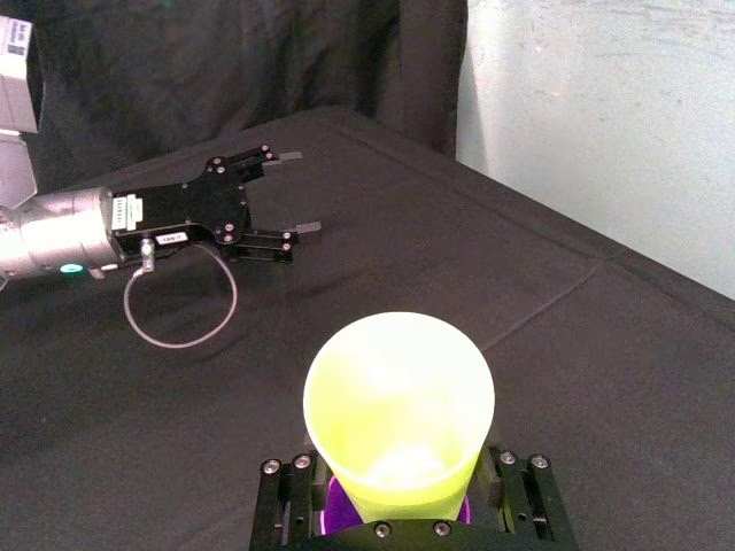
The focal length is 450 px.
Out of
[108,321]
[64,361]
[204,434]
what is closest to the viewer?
[204,434]

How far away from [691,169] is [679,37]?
17.1cm

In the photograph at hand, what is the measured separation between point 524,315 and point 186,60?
60.6 centimetres

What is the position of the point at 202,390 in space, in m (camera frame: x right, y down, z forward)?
(-0.137, 0.088, 0.365)

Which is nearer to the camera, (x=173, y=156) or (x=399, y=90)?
(x=173, y=156)

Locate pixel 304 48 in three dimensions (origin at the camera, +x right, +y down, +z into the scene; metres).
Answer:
(-0.108, -0.378, 0.726)

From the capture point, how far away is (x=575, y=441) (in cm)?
30.6

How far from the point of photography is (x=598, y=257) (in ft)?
1.45

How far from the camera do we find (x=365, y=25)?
738 mm

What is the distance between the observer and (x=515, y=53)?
2.584ft

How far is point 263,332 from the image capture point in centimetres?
40.8

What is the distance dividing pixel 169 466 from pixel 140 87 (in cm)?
56.9

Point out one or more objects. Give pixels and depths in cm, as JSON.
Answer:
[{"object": "yellow-green cup", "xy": [399, 414], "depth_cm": 17.9}]

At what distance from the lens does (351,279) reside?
45.3 centimetres

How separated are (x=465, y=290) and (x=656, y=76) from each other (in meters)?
0.45

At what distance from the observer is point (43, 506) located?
304 mm

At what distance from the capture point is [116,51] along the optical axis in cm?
61.6

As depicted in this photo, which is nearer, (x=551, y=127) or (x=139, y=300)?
(x=139, y=300)
